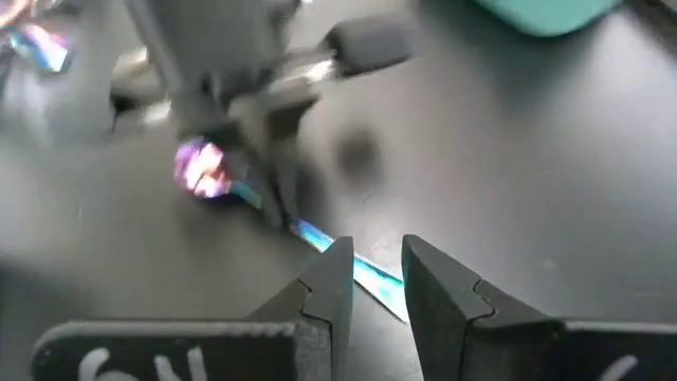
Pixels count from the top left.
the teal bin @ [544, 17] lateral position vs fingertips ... right by 15.6 cm
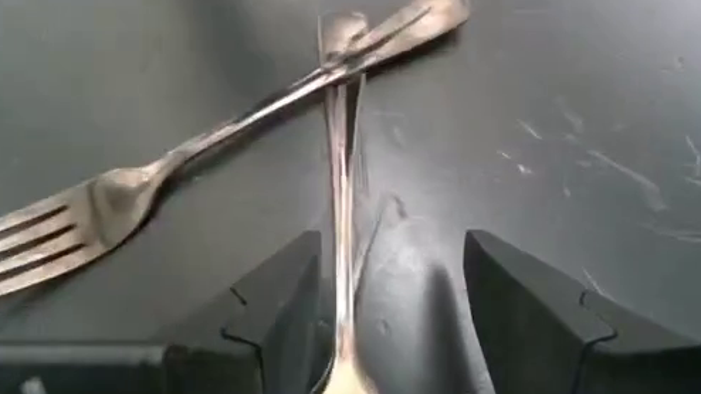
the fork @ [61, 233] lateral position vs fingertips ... left by 9.5 cm
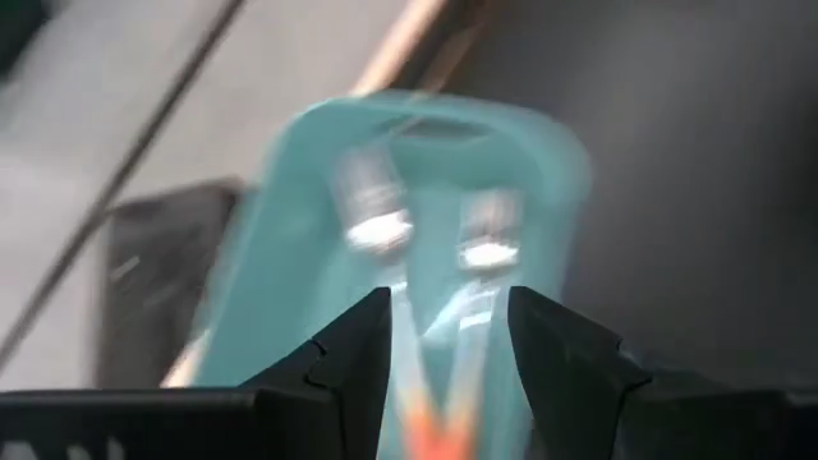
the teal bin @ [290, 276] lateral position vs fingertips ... left by 8.0 cm
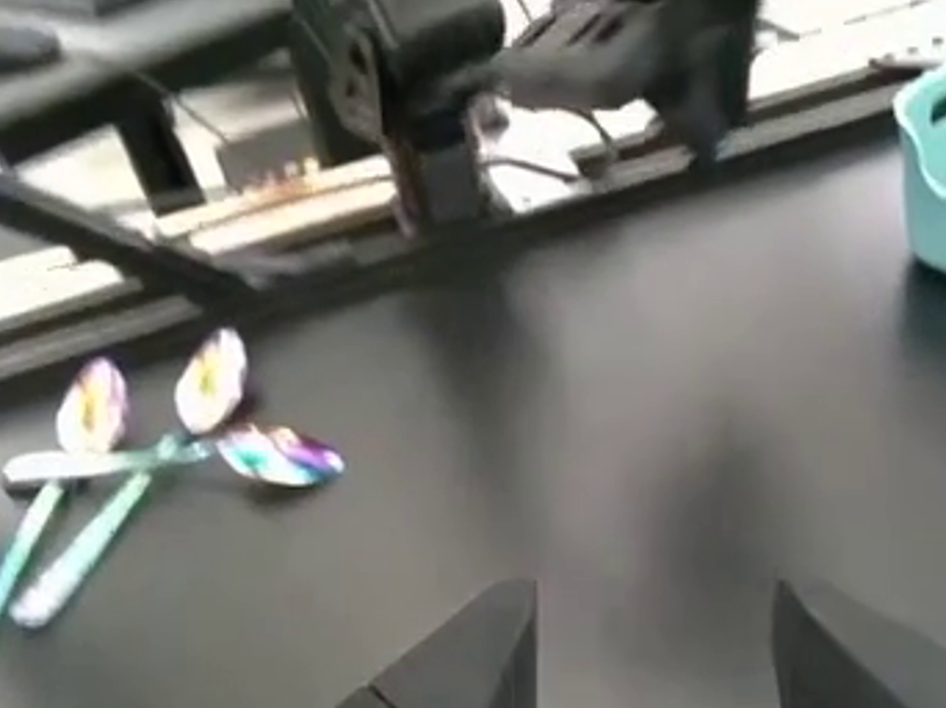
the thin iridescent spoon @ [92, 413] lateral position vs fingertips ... left by 25.4 cm
